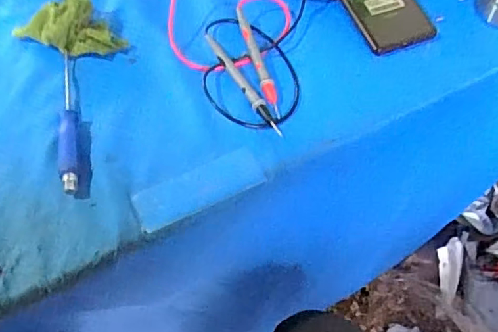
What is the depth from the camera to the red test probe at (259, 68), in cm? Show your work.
Edge pixels: (240, 5), (278, 117)
True size across the view ≈ 12.0 cm
Size in pixels = √((278 − 240)² + (117 − 5)²) = 118 px
Focal length ≈ 510 px
Distance from the camera = focal length × true size / size in pixels = 510 × 12.0 / 118 = 51.9 cm
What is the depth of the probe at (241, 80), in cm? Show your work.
Edge pixels: (204, 36), (282, 134)
True size across the view ≈ 12.2 cm
Size in pixels = √((282 − 204)² + (134 − 36)²) = 125 px
Distance from the camera = focal length × true size / size in pixels = 510 × 12.2 / 125 = 49.8 cm
